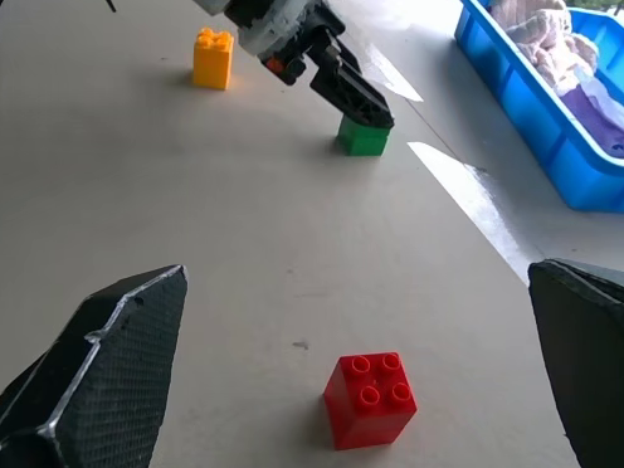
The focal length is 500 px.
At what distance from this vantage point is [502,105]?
1.643 ft

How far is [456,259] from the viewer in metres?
0.334

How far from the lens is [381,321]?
287mm

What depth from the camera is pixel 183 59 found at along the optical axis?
0.449m

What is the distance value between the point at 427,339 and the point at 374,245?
0.241 ft

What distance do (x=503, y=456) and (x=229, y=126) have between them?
0.956ft

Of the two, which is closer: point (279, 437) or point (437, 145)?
point (279, 437)

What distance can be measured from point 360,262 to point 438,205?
94 mm

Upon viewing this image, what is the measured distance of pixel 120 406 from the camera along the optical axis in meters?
0.072

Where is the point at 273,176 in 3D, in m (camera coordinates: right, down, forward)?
(-0.027, -0.041, 0.360)

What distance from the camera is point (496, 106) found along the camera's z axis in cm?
50.6

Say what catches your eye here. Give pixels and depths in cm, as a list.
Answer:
- red cube [371,398]: 21.8 cm
- yellow-orange cube [213,55]: 40.1 cm

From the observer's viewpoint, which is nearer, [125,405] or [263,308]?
[125,405]

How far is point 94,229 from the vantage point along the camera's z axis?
299 millimetres

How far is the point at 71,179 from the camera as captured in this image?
1.062ft

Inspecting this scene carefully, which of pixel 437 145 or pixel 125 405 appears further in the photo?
pixel 437 145

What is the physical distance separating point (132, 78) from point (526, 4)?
1.410 feet

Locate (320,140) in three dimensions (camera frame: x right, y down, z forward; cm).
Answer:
(0.7, -7.6, 40.3)
